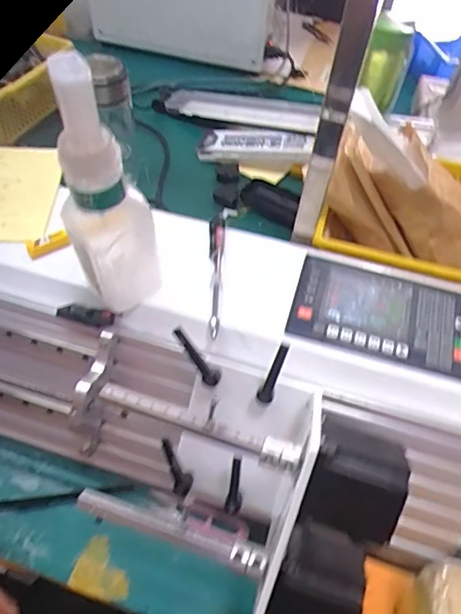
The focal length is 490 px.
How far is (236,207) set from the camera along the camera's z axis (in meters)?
0.721

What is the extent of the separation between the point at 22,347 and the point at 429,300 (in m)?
0.375

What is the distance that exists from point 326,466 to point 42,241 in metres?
0.336

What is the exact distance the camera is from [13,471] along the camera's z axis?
1.551 feet

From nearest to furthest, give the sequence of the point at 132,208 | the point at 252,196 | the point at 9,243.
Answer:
the point at 132,208, the point at 9,243, the point at 252,196

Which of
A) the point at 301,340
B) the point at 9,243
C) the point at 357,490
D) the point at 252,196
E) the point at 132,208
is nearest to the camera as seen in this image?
the point at 357,490

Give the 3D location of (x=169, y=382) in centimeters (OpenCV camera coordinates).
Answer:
(-5.4, 6.8, 43.4)

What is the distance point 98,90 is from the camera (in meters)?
0.598

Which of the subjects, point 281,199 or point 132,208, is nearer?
point 132,208

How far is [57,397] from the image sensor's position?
413 mm

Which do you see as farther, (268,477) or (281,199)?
(281,199)

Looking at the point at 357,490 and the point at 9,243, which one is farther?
the point at 9,243

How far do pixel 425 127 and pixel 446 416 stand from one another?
45.9cm

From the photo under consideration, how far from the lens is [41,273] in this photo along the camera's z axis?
0.453 metres

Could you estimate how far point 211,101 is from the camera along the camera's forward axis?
0.850 m

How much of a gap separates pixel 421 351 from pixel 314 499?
185 millimetres

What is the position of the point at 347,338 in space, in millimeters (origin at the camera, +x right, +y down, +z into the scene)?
(101, 28, 421)

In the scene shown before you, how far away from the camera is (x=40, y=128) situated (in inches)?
32.82

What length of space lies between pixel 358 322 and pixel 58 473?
0.321m

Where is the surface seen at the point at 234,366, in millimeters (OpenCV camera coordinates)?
(3, 51, 414)

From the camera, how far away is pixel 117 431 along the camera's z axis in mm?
446

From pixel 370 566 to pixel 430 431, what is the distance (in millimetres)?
115

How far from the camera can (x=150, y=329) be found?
17.36 inches
